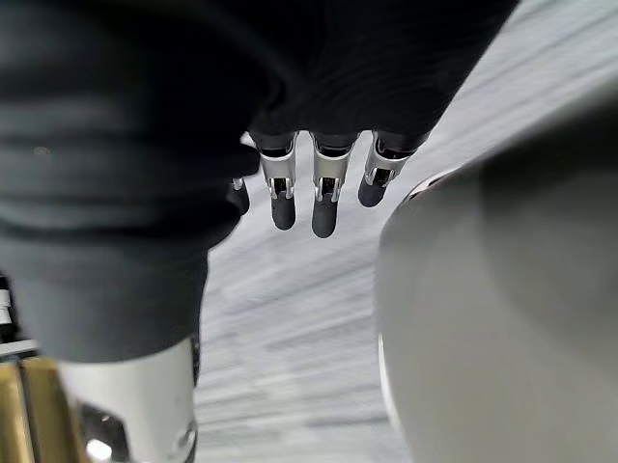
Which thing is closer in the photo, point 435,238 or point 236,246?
point 435,238

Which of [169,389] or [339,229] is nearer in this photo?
[169,389]

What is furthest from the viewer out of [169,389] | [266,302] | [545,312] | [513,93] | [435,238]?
[266,302]

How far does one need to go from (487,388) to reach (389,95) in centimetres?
11.6

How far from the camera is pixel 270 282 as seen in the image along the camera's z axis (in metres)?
0.613

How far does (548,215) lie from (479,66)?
17.60 inches

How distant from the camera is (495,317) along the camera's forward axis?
116mm

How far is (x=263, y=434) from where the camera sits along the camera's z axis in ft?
2.030

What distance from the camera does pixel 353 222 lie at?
521mm

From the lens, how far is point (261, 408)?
24.47 inches

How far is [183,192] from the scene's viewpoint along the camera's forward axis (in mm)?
43

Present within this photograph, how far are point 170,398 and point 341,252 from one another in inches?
19.00

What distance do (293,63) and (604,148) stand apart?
4.59 inches

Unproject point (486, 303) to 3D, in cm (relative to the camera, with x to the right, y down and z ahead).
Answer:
(7.6, 2.4, 11.9)

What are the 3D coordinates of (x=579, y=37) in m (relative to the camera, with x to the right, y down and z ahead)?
(0.370, -0.276, 0.367)

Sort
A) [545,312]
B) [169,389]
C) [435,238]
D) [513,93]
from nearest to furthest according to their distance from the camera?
[169,389] < [545,312] < [435,238] < [513,93]

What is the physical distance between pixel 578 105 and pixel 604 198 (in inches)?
1.81

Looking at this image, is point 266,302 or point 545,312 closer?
point 545,312

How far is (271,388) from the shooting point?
608mm

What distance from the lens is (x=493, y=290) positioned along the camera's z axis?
0.118 meters

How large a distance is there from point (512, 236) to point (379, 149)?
0.067 meters

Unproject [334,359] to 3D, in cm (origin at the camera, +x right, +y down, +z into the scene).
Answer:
(6.3, 21.1, 53.4)

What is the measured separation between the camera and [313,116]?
0.190 ft
